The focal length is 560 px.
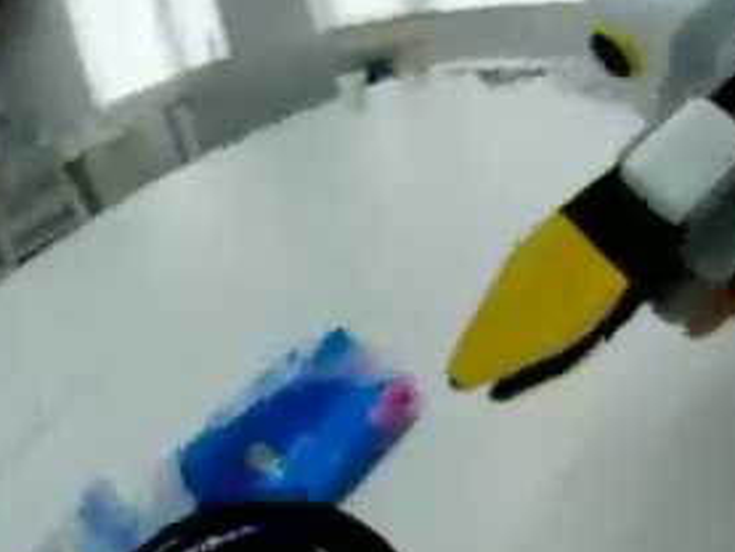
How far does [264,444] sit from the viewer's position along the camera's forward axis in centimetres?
27.8

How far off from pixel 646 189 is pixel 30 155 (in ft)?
10.872

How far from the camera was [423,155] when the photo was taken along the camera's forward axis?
750 millimetres

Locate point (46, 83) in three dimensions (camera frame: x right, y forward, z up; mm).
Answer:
(-2658, 4037, 1808)

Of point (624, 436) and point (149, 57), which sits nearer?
point (624, 436)

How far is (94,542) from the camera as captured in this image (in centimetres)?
22.5

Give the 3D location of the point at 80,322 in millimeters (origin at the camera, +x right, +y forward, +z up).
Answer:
(-309, 555, -33)

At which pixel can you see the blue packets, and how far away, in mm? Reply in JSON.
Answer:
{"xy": [295, 423], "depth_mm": 291}

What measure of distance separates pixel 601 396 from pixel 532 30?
2203 mm

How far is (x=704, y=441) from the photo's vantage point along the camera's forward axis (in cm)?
23.1

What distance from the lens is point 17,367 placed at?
511 mm

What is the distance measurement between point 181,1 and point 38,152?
3.881ft

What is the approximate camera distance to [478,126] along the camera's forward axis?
0.848 meters

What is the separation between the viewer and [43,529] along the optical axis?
285 millimetres

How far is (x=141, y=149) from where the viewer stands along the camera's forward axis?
311.4 centimetres

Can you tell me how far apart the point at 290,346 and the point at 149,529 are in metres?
0.194

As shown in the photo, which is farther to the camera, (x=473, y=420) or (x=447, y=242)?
(x=447, y=242)

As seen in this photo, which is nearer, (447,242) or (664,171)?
(664,171)
